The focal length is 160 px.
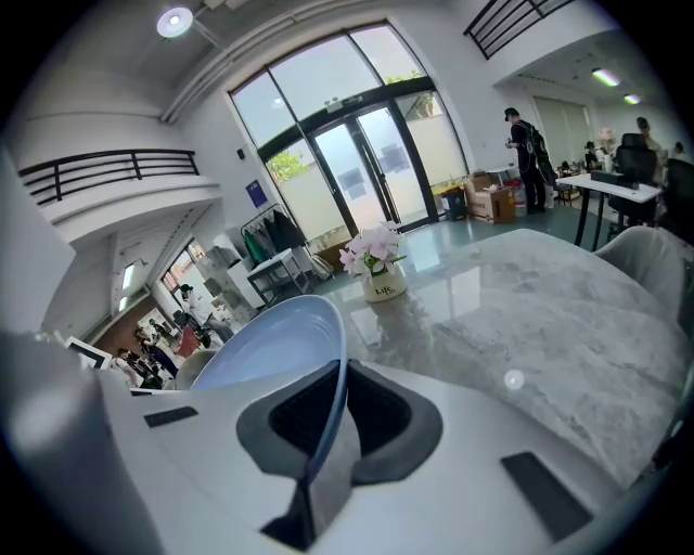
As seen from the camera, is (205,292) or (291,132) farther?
(205,292)

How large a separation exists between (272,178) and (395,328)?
11.338ft

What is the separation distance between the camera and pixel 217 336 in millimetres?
2677

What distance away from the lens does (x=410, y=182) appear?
259.6 cm

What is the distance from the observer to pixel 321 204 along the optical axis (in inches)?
112.90

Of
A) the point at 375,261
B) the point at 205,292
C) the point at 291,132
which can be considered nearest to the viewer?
the point at 375,261

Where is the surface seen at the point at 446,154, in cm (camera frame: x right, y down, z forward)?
(180.6, -232.8, 228.0)

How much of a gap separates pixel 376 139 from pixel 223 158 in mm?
2808

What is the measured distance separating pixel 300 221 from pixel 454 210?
9.357ft

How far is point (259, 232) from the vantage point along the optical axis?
104.14 inches

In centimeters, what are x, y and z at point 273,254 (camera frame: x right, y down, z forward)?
(-132.8, -49.0, 278.1)

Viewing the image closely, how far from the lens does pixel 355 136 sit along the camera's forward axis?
2.300m

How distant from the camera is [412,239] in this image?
265.2 cm

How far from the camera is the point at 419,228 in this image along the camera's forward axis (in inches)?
115.02

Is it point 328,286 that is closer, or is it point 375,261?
point 375,261

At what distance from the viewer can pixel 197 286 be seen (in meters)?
3.703

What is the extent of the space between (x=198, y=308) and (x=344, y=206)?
10.412ft

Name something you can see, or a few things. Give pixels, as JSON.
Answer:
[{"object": "dish", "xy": [272, 348]}]
